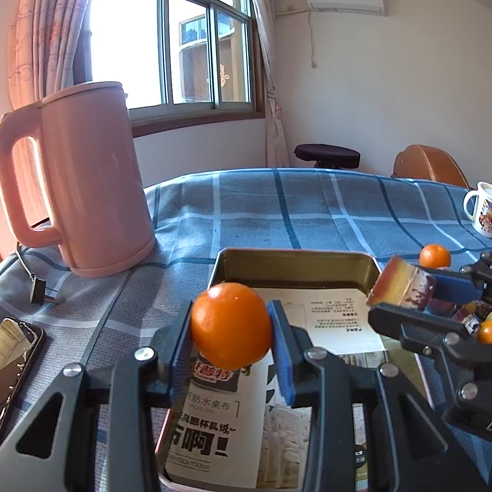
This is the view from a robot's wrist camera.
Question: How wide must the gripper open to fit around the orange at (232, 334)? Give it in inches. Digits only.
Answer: 1.3

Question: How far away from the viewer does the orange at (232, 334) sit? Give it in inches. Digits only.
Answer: 3.6

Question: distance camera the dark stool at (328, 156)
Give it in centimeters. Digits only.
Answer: 182.5

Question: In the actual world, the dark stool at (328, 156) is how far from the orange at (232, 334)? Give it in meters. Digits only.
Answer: 2.062

